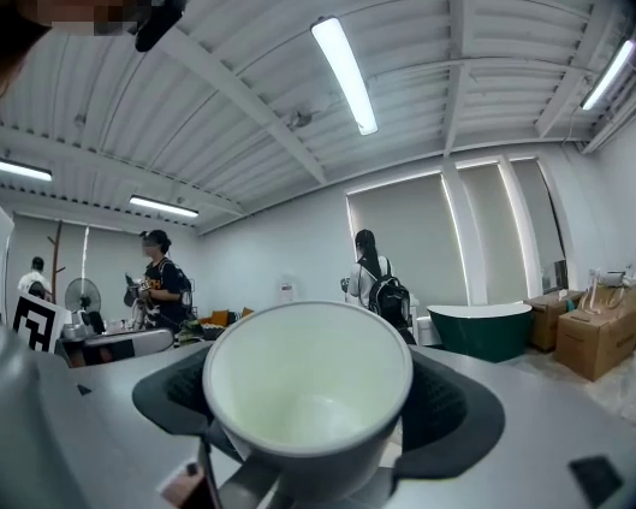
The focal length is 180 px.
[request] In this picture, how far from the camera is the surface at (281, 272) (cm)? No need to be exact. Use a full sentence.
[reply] The surface at (281, 272) lies at roughly 361 cm from the camera.
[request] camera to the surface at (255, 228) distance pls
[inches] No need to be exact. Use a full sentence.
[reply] Measured from the camera, the surface at (255, 228) is 157 in away.
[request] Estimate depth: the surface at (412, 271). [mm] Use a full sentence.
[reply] In camera coordinates, the surface at (412, 271) has a depth of 2736 mm.
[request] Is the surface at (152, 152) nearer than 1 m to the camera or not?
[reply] No.
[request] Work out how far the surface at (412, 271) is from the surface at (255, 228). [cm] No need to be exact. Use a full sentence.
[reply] In the real scene, the surface at (412, 271) and the surface at (255, 228) are separated by 331 cm, point to point.
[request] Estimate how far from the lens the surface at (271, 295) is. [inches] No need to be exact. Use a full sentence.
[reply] The camera is separated from the surface at (271, 295) by 145 in.
